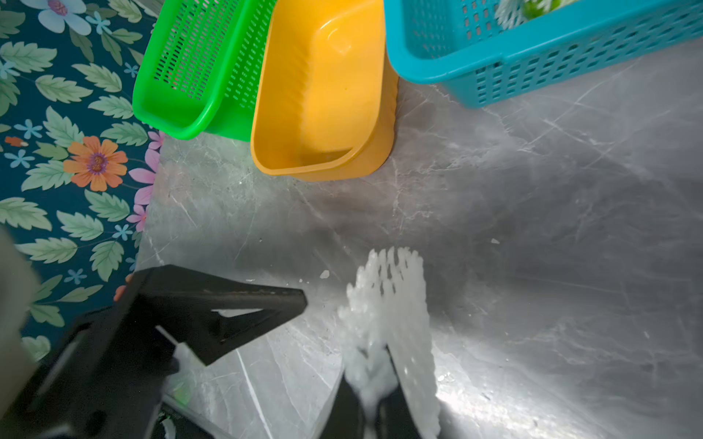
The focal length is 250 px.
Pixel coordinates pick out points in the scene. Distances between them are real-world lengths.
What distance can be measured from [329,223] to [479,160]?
0.552ft

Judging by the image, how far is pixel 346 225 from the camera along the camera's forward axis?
0.913 ft

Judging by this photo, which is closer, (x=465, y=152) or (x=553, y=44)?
(x=553, y=44)

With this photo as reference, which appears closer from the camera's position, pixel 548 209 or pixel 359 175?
pixel 548 209

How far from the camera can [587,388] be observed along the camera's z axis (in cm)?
16.4

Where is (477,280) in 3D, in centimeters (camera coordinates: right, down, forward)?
(9.7, 5.2, 20.7)

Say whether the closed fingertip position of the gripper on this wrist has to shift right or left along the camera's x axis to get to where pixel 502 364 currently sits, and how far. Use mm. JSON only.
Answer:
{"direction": "right", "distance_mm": 106}

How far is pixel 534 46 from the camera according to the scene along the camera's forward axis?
0.401 ft

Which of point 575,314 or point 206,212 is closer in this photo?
point 575,314

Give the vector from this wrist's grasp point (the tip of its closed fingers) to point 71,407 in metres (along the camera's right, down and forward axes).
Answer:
(-0.109, 0.017, -0.003)

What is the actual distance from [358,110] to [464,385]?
0.278m

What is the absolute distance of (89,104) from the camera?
51.1 cm

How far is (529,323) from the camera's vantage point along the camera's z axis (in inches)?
7.29

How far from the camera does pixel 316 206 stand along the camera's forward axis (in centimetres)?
30.5

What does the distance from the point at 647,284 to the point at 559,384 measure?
0.277 feet

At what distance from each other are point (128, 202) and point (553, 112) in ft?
2.571

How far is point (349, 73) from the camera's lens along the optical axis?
0.314 metres

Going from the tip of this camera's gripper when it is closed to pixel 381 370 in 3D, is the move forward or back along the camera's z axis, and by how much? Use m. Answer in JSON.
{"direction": "back", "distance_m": 0.020}

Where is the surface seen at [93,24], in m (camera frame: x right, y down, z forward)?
(-0.564, -0.368, 0.514)

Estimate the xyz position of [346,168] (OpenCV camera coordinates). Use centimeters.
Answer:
(-1.4, -4.1, 23.6)

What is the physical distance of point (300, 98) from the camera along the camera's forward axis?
1.102 ft

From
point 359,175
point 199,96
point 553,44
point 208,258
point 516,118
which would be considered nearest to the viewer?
point 553,44

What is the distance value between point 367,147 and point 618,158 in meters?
0.185

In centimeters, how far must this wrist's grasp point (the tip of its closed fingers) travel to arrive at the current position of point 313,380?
21.0

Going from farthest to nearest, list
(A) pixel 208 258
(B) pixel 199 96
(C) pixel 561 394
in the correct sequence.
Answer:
(B) pixel 199 96 > (A) pixel 208 258 > (C) pixel 561 394

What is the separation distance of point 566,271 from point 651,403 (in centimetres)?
8.0

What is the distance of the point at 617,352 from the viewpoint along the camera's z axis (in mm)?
161
